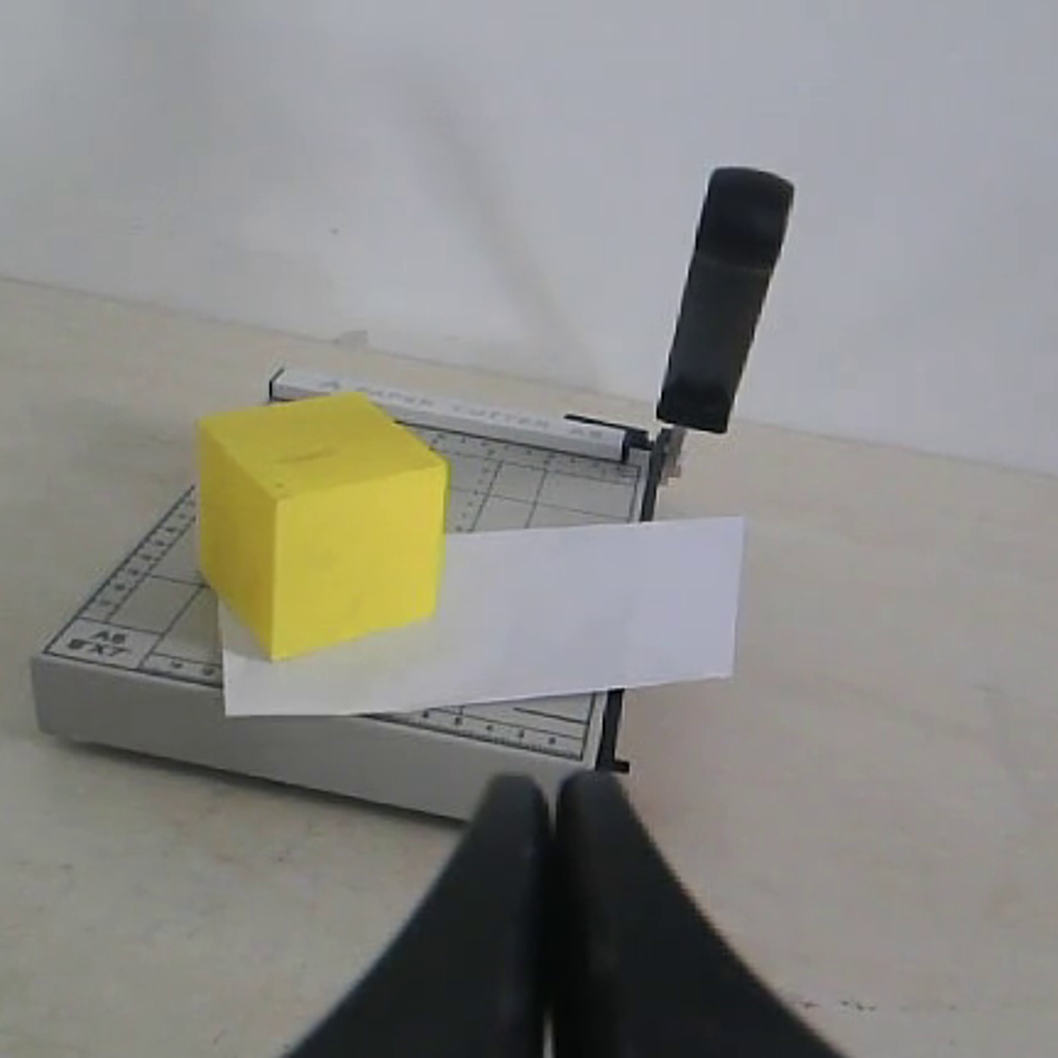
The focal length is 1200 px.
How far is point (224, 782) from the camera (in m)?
0.390
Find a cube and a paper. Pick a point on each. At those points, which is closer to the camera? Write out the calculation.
Cube: at (322, 495), depth ≈ 36.2 cm
Paper: at (554, 611), depth ≈ 42.7 cm
Comparison: 36.2 < 42.7
Closer: cube
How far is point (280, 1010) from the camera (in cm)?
32.1
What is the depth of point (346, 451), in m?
0.385
